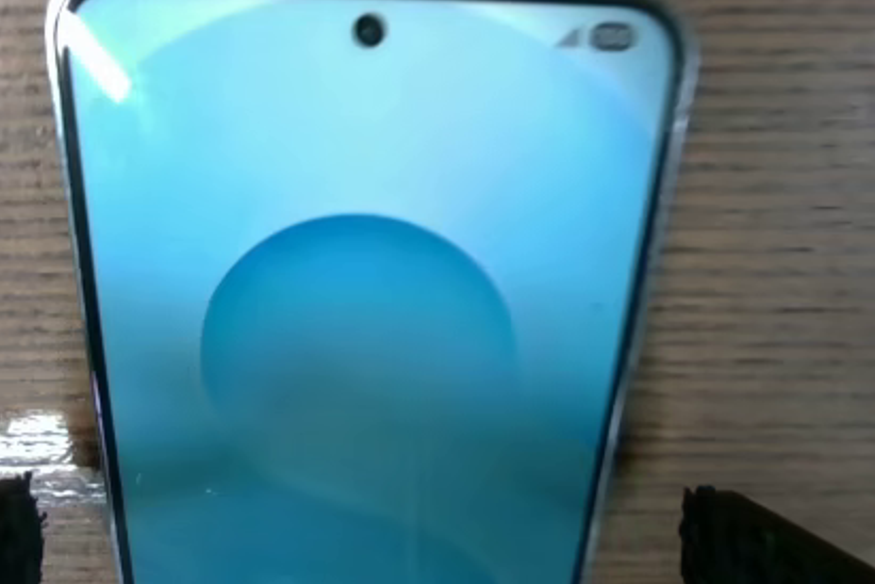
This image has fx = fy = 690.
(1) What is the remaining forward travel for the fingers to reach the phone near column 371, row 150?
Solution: 1 cm.
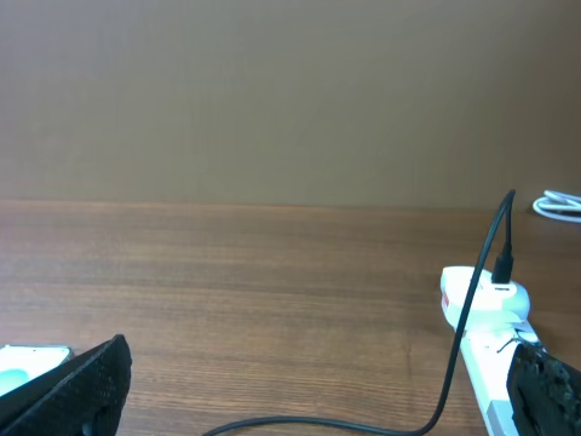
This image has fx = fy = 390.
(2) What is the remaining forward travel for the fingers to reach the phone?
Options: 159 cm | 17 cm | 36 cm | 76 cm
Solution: 17 cm
